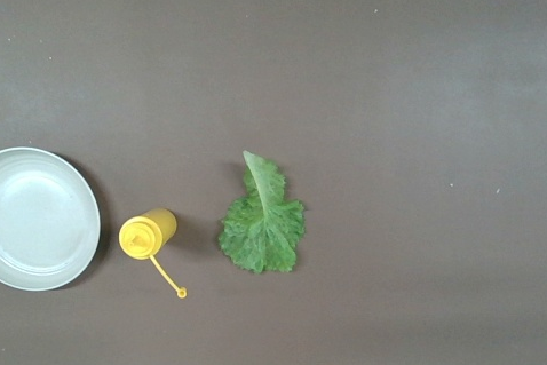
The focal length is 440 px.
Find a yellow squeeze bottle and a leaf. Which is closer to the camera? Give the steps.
Yellow squeeze bottle: at (144, 235), depth ≈ 47.9 cm
Leaf: at (259, 238), depth ≈ 60.9 cm
Compare the depths: 47.9 < 60.9
Closer to the camera: yellow squeeze bottle
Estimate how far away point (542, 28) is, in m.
0.57
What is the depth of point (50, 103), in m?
0.60
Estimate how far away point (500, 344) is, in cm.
64.8
